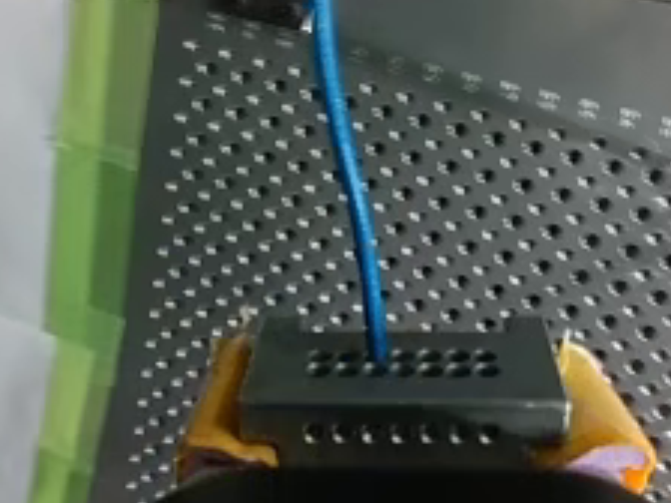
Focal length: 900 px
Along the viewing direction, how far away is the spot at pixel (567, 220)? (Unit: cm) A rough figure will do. Roughly 45 centimeters
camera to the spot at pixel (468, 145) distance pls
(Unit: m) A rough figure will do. Roughly 0.46 meters
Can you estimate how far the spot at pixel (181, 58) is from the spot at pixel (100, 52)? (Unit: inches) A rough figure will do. Roughly 2 inches
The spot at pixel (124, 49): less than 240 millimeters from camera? No
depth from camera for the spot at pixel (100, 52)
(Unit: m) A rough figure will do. Roughly 0.50 meters
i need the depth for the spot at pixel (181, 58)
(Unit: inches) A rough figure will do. Roughly 19 inches
